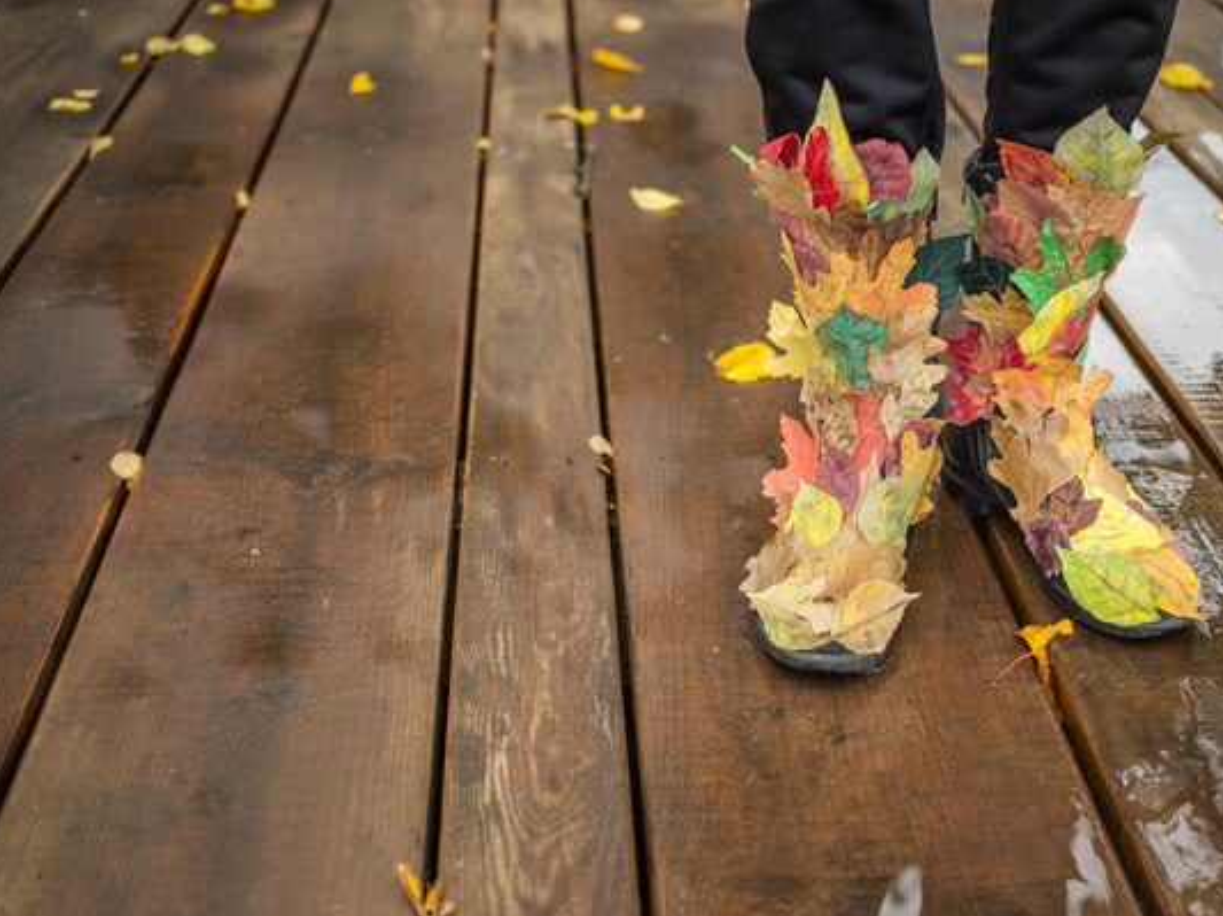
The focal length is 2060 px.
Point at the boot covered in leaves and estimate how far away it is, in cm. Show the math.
Pixel: (847, 389)
Endpoints: (829, 86), (834, 669)
Span in the image = √((834 − 829)² + (669 − 86)²) = 583 px
True span ≈ 37.3 cm
Depth = focal length × true span / span in the image = 2060 × 37.3 / 583 = 131.8 cm
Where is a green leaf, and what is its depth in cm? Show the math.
Pixel: (1109, 586)
Endpoints: (1056, 552), (1157, 616)
Span in the image = √((1157 − 1056)² + (616 − 552)²) = 120 px
True span ≈ 7.8 cm
Depth = focal length × true span / span in the image = 2060 × 7.8 / 120 = 133.9 cm
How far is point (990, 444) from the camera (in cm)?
143.1
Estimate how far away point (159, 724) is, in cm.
127.5
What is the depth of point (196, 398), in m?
1.563
